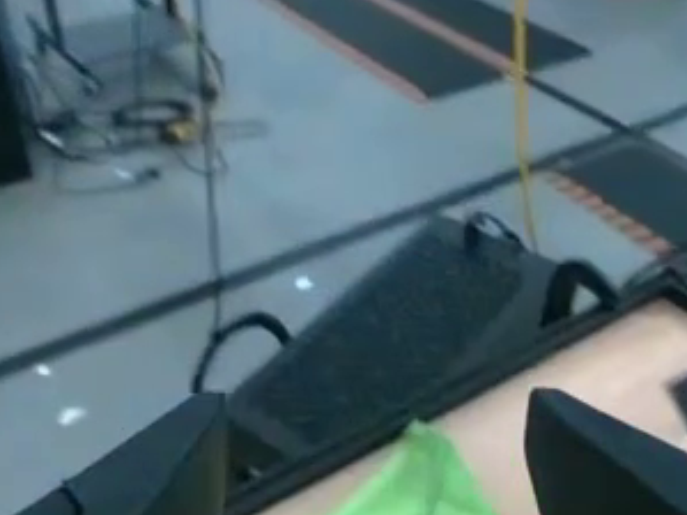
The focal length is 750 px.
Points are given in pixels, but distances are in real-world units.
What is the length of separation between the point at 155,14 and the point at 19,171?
46.46 inches

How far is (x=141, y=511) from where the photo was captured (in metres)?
0.067

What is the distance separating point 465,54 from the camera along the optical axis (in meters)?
3.343

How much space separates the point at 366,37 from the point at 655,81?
125.9 centimetres

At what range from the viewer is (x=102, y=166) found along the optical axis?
8.315ft

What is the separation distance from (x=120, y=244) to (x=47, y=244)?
22.0 centimetres

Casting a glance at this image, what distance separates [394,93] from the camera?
304.2cm

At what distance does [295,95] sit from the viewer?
300.7cm

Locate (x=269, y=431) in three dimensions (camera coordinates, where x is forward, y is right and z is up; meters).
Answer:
(0.949, -0.096, -0.225)

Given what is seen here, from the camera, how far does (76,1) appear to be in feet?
11.443

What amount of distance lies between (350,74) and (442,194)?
925 millimetres

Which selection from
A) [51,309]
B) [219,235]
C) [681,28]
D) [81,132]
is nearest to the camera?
[51,309]

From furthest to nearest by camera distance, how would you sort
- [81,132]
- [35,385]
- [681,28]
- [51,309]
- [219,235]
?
[681,28], [81,132], [219,235], [51,309], [35,385]

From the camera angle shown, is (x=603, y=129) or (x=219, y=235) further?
(x=603, y=129)

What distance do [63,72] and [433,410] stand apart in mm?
2848

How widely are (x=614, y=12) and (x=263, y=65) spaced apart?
1.842 metres

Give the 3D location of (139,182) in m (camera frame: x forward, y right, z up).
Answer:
(2.466, -0.685, 0.247)

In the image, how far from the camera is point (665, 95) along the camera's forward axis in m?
3.123

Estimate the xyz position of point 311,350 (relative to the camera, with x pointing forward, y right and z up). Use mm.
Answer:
(1069, -48, -135)

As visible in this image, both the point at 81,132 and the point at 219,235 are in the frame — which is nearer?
the point at 219,235

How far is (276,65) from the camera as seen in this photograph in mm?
3207

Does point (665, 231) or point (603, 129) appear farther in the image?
point (603, 129)

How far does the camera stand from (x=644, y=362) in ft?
2.297
